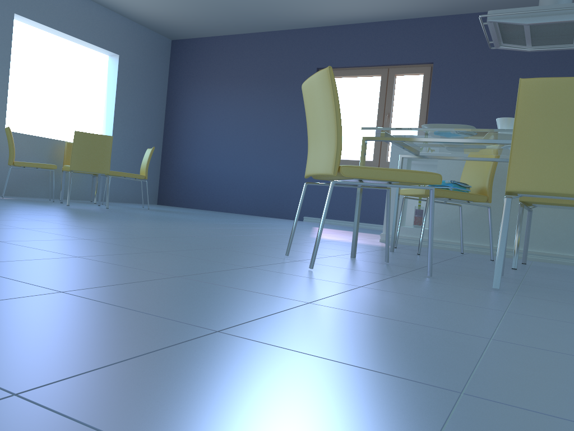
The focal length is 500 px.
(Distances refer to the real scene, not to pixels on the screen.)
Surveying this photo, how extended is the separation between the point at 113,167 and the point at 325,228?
3391 mm

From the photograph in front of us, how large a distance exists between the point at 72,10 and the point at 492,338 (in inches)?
253

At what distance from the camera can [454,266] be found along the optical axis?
2309mm

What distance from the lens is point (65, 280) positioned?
3.71ft

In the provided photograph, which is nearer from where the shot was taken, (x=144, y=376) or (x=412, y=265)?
(x=144, y=376)

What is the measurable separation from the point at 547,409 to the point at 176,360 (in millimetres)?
473

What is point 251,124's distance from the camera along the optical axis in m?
6.82

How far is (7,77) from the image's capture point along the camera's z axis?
538 centimetres

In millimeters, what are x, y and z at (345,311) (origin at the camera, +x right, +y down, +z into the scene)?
(128, 208, 1083)

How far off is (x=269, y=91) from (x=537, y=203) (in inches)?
186

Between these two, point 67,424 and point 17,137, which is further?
point 17,137

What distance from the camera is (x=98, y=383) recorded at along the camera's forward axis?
1.84ft

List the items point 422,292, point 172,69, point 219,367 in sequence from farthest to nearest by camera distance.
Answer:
point 172,69, point 422,292, point 219,367

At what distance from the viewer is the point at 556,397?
66 centimetres

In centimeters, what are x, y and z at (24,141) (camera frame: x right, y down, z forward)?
(-296, -84, 562)

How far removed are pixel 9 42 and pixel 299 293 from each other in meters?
5.51

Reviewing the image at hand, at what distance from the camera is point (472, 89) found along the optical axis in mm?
5481

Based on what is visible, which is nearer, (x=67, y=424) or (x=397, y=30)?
(x=67, y=424)

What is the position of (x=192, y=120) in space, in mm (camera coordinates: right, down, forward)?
(-1388, -1388, 7303)

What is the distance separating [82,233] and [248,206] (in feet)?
15.2

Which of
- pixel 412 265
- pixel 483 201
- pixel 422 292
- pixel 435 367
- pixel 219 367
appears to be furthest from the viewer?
pixel 483 201

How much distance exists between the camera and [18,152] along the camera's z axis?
18.3 feet

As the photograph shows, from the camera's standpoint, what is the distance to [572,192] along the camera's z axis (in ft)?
5.18
